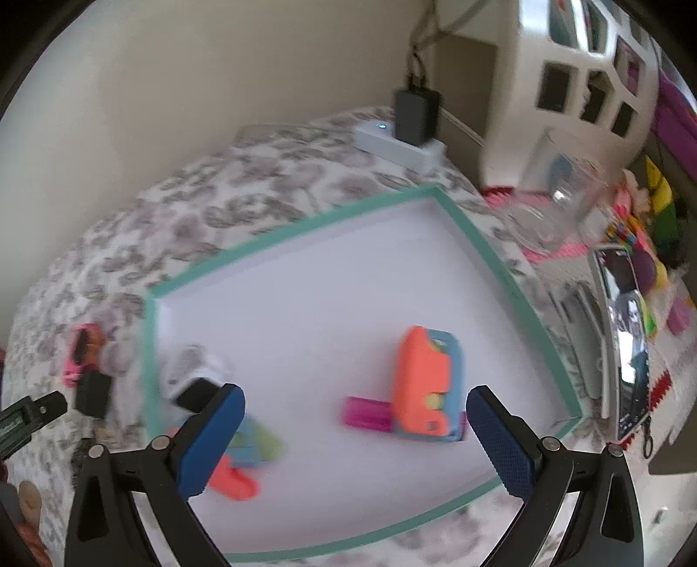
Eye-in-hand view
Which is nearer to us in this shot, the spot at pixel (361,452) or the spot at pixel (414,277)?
the spot at pixel (361,452)
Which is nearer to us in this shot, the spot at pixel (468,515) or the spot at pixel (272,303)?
the spot at pixel (468,515)
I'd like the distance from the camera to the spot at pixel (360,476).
146 mm
